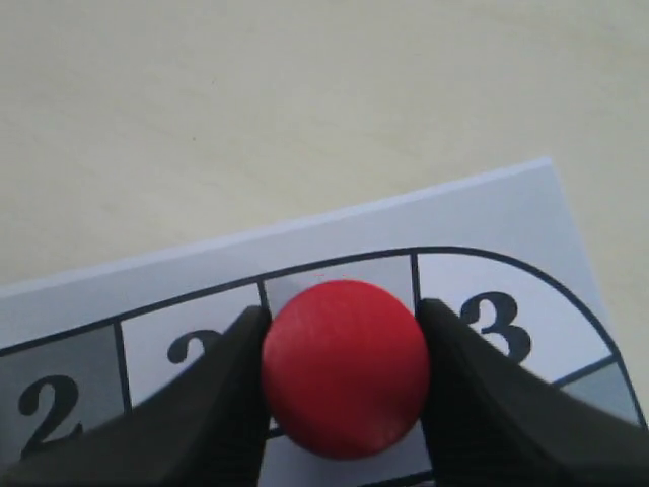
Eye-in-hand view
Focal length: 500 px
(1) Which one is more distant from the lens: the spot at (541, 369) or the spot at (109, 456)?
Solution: the spot at (541, 369)
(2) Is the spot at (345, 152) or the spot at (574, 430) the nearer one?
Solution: the spot at (574, 430)
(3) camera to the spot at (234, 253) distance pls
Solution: 6.4 inches
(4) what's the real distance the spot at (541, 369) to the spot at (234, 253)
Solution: 4.0 inches
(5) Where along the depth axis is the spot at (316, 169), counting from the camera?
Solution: 6.8 inches
